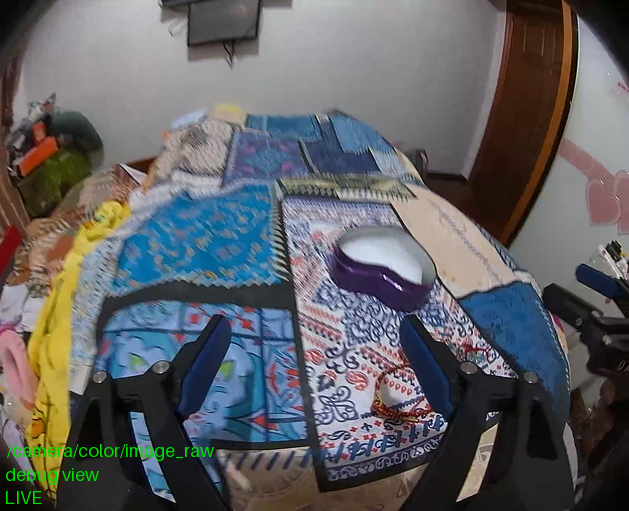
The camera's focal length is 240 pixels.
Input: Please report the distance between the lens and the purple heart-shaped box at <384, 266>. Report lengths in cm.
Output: It's about 20.1 cm away.
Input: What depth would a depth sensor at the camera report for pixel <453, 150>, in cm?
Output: Around 176.9 cm.
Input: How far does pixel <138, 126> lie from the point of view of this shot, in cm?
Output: Around 107.0 cm.
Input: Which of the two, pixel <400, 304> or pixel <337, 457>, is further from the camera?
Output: Pixel <400, 304> lies farther out.
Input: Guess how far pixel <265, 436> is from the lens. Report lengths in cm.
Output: Roughly 12.4 cm.
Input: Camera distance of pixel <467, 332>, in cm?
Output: It's roughly 18.7 cm from the lens.
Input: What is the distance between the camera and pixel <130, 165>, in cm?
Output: Maybe 74.4 cm.
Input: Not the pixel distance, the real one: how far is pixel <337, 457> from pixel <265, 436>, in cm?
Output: Straight line: 4.9 cm.
